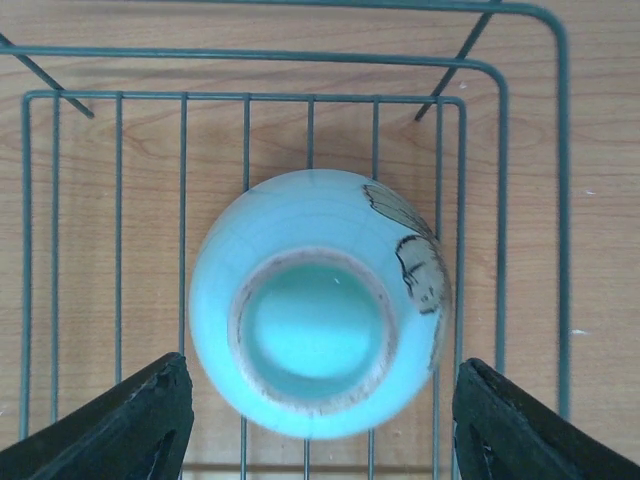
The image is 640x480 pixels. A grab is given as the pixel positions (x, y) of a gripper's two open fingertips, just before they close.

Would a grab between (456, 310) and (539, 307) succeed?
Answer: Yes

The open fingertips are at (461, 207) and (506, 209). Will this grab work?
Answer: No

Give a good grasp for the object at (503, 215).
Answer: [[470, 274], [523, 273]]

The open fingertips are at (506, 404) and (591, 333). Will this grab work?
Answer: No

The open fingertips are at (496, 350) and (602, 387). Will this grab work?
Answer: Yes

